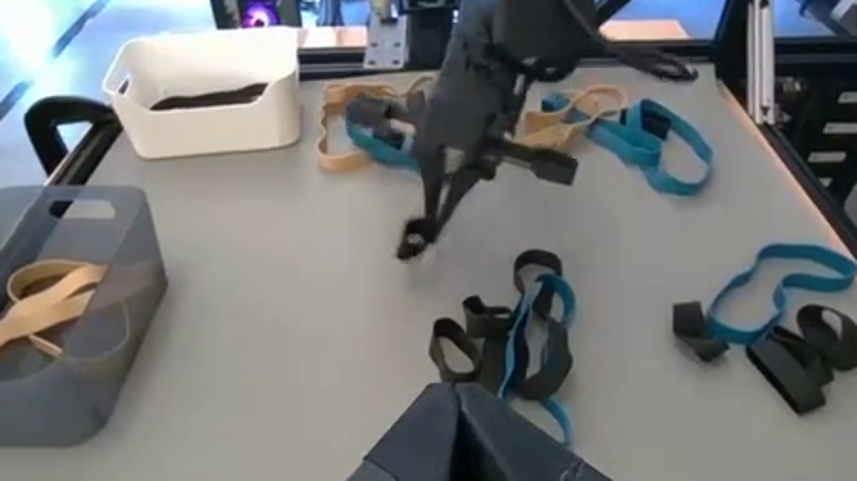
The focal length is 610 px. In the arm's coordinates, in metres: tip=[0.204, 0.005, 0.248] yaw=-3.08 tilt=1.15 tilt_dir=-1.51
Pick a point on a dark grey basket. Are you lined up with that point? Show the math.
Dark grey basket: at (23, 398)
Spot straight below the gripper: below the image
Offset right in the image ≈ -0.238 m
Offset up in the image ≈ 0.158 m
Image right, in the arm's axes = (cos(yaw), sin(yaw)) = (cos(-3.08), sin(-3.08)) = (-0.998, -0.062)
Image up, in the arm's axes = (-sin(yaw), cos(yaw)) = (0.062, -0.998)
Move = offset right · image right + offset up · image up = -0.238 · (-0.998, -0.062) + 0.158 · (0.062, -0.998) = (0.247, -0.143) m
New position = tip + move = (0.204, 0.005) + (0.247, -0.143) = (0.451, -0.138) m
Length of the move = √(0.247² + (-0.143)²) = 0.285 m
Lined up (within 0.02 m)? 0.285 ≥ 0.02, so no
